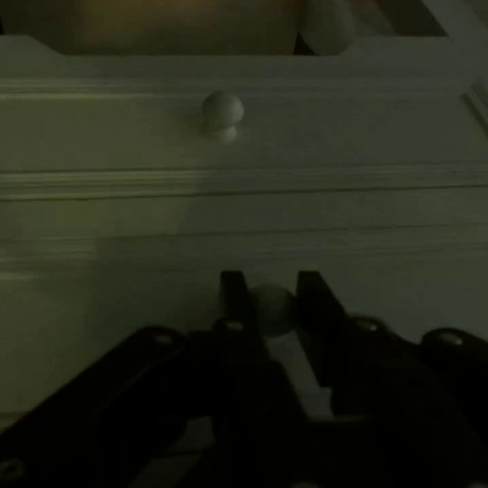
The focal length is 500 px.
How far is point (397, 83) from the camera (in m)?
0.26
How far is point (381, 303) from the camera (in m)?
0.18
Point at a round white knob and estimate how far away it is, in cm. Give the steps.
Position in the image: (224, 106)
Edges: (213, 136), (228, 93)
Span in pixels = √((228 − 213)² + (136 − 93)²) = 46 px
Real span ≈ 2.0 cm
Distance = focal length × real span ÷ span in pixels = 500 × 2.0 ÷ 46 = 21.7 cm
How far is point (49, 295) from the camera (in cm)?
17.6
